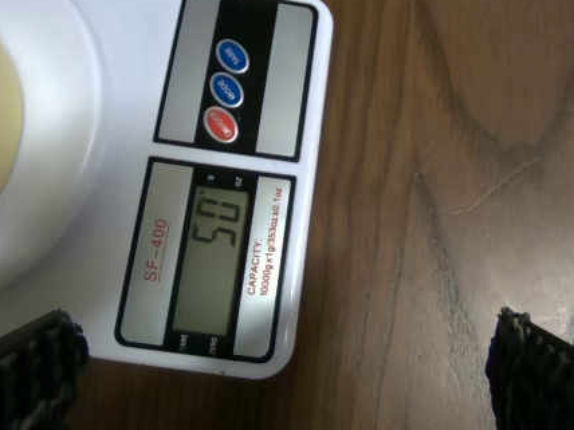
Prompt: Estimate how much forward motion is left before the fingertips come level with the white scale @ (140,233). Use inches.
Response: 2.5in.

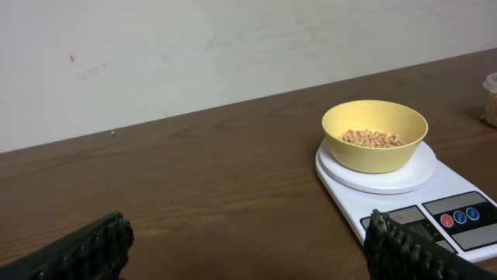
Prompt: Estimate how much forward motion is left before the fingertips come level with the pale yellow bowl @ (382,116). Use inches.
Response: 10.0in.

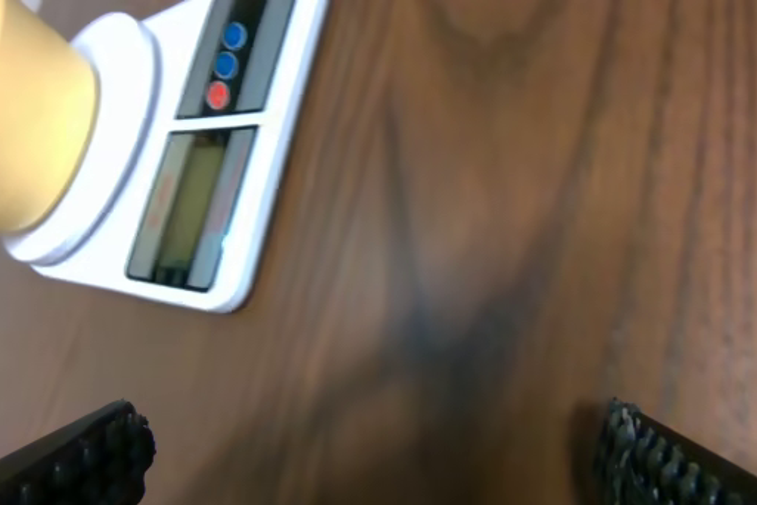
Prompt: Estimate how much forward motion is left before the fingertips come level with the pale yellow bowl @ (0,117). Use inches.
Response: 4.9in.

